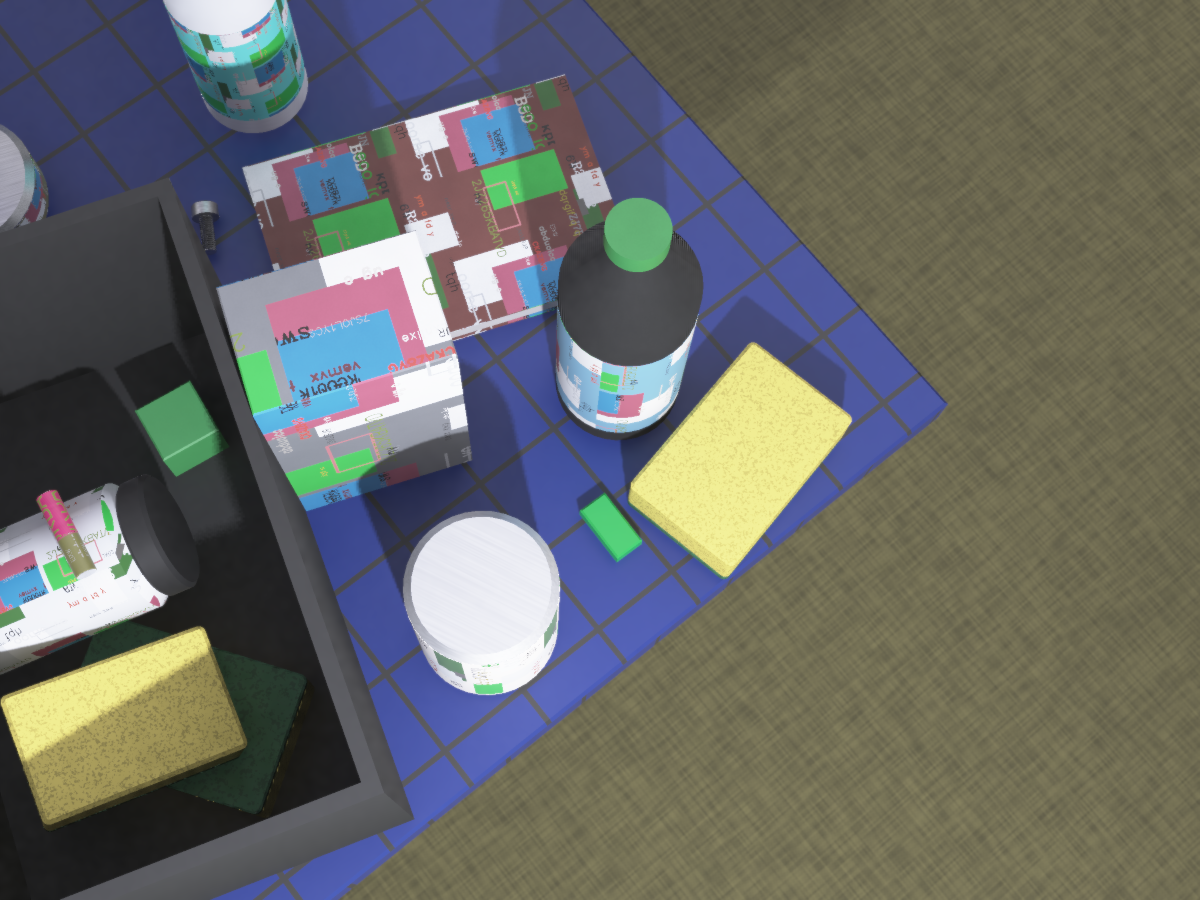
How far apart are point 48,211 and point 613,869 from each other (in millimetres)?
960

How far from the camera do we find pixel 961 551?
1.74 metres

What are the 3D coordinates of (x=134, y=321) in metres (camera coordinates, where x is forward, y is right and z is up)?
(0.857, -0.247, 0.068)

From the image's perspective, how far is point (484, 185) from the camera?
923 mm

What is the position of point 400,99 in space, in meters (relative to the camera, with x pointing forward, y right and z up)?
(0.952, -0.117, 0.206)

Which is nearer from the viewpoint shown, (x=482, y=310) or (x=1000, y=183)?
(x=482, y=310)

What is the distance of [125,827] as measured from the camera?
82.7 cm

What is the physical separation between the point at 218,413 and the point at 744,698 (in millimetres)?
916

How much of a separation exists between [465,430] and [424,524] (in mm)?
72

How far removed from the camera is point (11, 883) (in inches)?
31.23

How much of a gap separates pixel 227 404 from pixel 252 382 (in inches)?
7.08

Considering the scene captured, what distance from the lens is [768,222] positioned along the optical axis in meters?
0.94

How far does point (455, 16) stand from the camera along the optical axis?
3.180ft

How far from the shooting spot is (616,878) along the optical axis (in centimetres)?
162.9

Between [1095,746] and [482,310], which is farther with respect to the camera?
[1095,746]

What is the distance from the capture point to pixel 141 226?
2.512 feet

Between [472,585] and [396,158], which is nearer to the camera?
[472,585]
